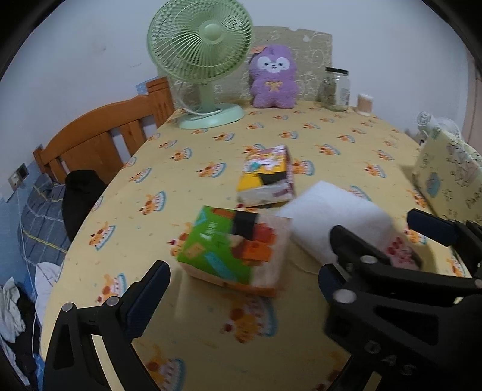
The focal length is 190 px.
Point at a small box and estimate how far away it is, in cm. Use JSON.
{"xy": [267, 178], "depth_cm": 16.4}
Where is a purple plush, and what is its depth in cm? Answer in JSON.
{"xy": [273, 67], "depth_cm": 39.9}
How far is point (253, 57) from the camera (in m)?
0.419
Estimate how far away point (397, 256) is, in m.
0.119
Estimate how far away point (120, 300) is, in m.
0.064
